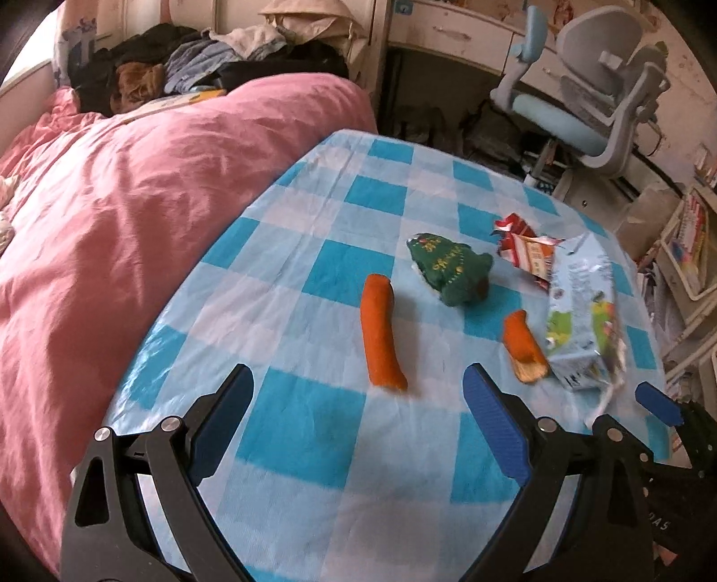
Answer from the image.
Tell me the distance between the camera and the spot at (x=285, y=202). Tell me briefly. Estimated at 23.0 centimeters.
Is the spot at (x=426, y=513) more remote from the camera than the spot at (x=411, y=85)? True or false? false
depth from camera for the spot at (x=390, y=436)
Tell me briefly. Approximately 12.7 centimeters.
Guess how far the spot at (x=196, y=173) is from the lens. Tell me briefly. Close to 20.5 centimeters.
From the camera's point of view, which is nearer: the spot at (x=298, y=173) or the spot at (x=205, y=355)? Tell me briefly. The spot at (x=205, y=355) is closer to the camera.
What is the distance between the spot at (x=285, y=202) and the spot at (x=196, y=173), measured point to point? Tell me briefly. Roughly 9.1 centimeters in a straight line.
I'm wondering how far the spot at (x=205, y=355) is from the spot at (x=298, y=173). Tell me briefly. 20.2 centimeters
